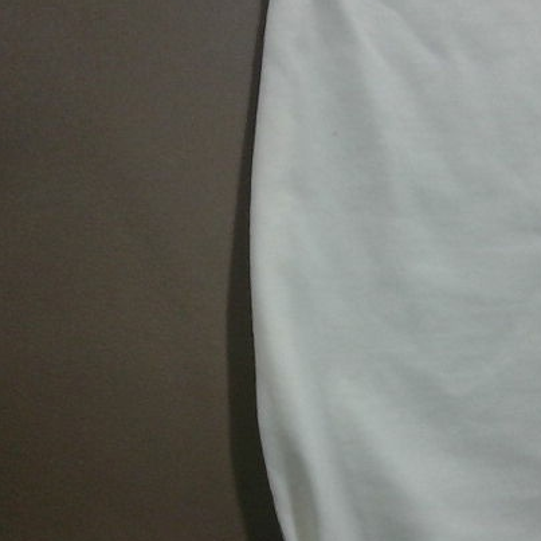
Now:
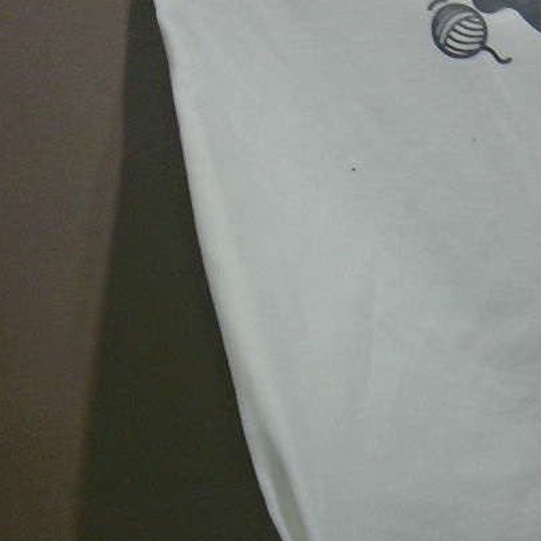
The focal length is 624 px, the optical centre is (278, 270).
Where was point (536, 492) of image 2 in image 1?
out of view
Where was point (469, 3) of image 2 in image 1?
out of view
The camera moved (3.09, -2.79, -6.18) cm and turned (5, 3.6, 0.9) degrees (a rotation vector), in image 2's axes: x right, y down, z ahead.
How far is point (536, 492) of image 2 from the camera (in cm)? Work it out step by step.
Same point in image 1: out of view, so can't triangulate
Estimated depth ≈ 24.6 cm
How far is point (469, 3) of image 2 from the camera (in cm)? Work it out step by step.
Same point in image 1: out of view, so can't triangulate
Estimated depth ≈ 30.1 cm
